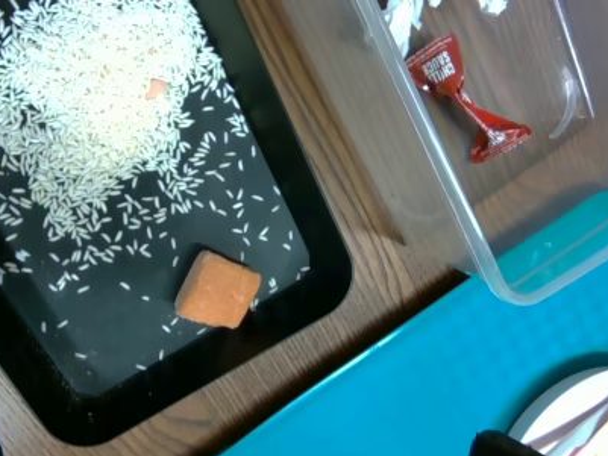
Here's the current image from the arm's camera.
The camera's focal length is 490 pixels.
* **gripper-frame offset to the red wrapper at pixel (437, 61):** right 11.5 centimetres / up 5.9 centimetres / forward 23.2 centimetres
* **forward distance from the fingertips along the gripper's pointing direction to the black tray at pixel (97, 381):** 16.5 centimetres
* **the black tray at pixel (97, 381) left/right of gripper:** left
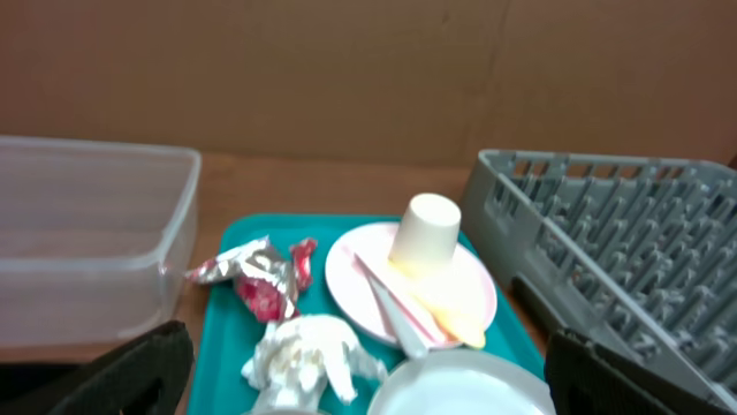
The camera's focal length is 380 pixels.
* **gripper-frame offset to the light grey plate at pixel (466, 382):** right 8.5 centimetres / down 20.6 centimetres / forward 15.4 centimetres
